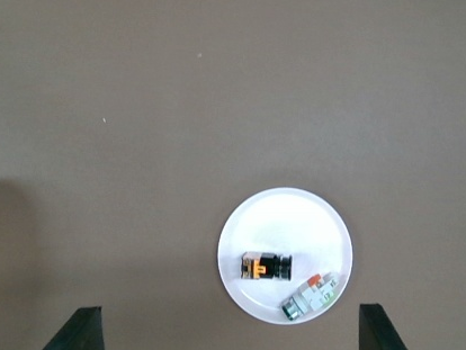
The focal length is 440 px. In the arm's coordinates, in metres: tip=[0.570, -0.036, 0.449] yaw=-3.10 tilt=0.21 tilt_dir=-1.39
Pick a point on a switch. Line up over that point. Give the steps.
Switch: pixel (267, 266)
Where the gripper would land: (258, 227)
Error right in the picture ≈ 0.012 m
Error up in the picture ≈ -0.049 m
Picture right, in the arm's axes = (cos(yaw), sin(yaw)) = (cos(-3.10), sin(-3.10)) = (-0.999, -0.042)
Picture up, in the arm's axes = (-sin(yaw), cos(yaw)) = (0.042, -0.999)
Move = error right × picture right + error up × picture up = 0.012 × (-0.999, -0.042) + (-0.049) × (0.042, -0.999) = (-0.014, 0.048) m
New position = tip + move = (0.570, -0.036) + (-0.014, 0.048) = (0.556, 0.012) m
Length of the move = √((-0.014)² + 0.048²) = 0.050 m
Lined up already (within 0.02 m)? 0.050 ≥ 0.02, so no
